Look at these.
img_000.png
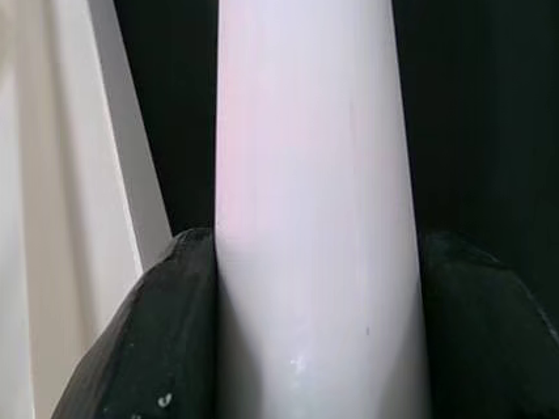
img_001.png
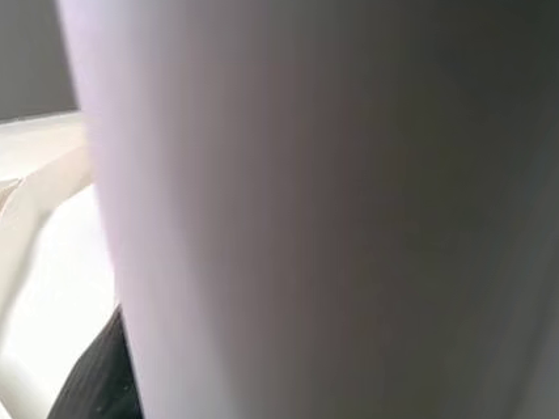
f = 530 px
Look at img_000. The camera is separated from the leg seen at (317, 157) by 8 cm.
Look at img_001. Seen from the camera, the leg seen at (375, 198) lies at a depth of 5 cm.
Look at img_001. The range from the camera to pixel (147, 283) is 6 cm.
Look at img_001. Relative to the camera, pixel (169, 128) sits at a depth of 5 cm.
